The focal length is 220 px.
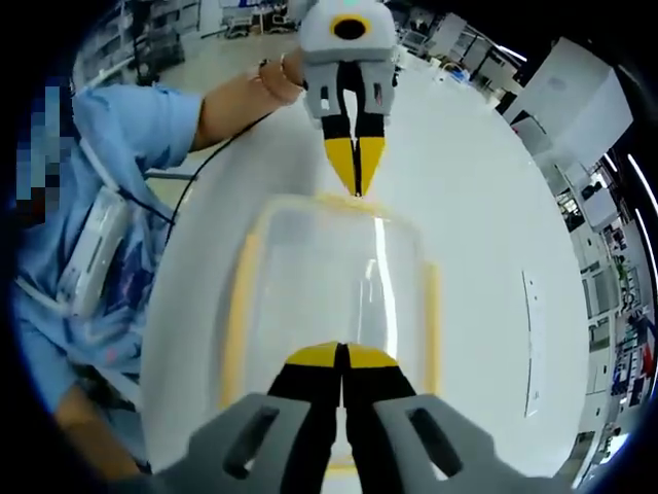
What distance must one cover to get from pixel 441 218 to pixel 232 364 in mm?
325

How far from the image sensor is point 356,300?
8.56 inches

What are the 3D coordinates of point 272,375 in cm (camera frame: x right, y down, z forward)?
(-6.2, 11.5, 16.8)

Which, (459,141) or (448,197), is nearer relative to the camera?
(448,197)

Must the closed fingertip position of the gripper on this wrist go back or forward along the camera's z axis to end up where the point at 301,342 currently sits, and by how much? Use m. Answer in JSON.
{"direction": "forward", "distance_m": 0.060}

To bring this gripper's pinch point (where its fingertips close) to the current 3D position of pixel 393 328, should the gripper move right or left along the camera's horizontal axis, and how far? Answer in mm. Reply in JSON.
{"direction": "right", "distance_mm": 44}

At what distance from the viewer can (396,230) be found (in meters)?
0.268

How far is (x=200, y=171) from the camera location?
23.7 cm

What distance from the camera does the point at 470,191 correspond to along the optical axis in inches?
14.04

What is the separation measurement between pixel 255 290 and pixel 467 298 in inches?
10.26

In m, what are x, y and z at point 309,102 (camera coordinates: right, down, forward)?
(-0.025, -0.121, 0.147)

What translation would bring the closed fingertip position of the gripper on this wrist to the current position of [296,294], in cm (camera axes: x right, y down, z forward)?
(-5.4, -1.1, 7.8)

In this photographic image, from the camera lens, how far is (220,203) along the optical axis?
22.6 centimetres

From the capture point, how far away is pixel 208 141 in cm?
25.8

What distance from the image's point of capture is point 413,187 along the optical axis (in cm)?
31.2

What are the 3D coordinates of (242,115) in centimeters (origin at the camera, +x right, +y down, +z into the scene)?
(-13.5, -18.3, 23.4)

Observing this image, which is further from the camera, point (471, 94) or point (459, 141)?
point (471, 94)

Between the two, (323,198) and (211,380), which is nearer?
(211,380)

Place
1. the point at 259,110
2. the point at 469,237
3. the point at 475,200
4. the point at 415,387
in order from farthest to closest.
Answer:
1. the point at 475,200
2. the point at 469,237
3. the point at 259,110
4. the point at 415,387

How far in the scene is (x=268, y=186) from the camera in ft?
0.821

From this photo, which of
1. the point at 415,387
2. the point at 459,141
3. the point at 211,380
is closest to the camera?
the point at 211,380

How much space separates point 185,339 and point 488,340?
369mm

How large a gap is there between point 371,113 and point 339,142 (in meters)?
0.037

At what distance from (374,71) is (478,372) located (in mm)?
357

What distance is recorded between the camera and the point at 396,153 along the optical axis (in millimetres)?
340

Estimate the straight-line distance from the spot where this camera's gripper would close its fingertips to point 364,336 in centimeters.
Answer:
8.3

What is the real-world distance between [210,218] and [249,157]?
4.19 inches
